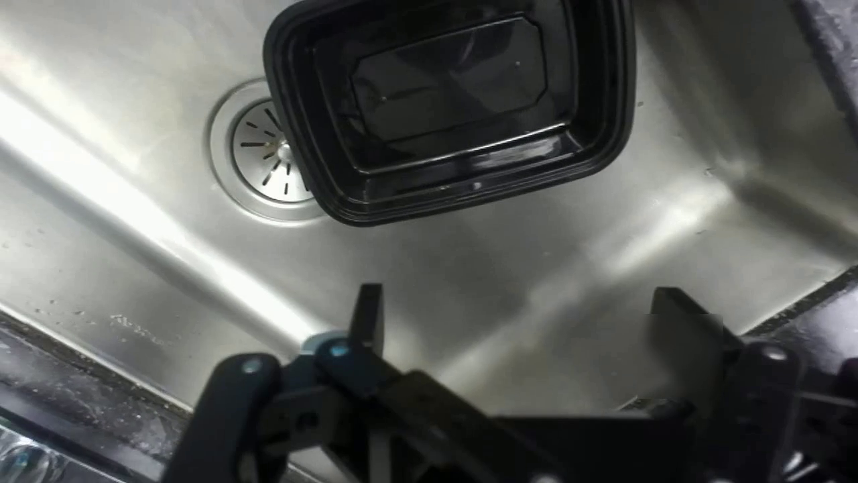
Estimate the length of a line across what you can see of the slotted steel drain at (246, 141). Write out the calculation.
True size ≈ 9.9 cm
Edges: (227, 98), (281, 220)
Apparent size = √((281 − 227)² + (220 − 98)²) = 133 px
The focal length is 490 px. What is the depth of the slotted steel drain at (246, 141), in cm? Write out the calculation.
Depth = focal length × true size ÷ apparent size = 490 × 9.9 ÷ 133 = 36.5 cm
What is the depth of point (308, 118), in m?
0.321
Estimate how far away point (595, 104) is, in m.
0.334
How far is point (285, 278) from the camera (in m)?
0.421
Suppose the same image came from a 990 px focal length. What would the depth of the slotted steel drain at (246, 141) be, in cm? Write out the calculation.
Depth = focal length × true size ÷ apparent size = 990 × 9.9 ÷ 133 = 73.7 cm
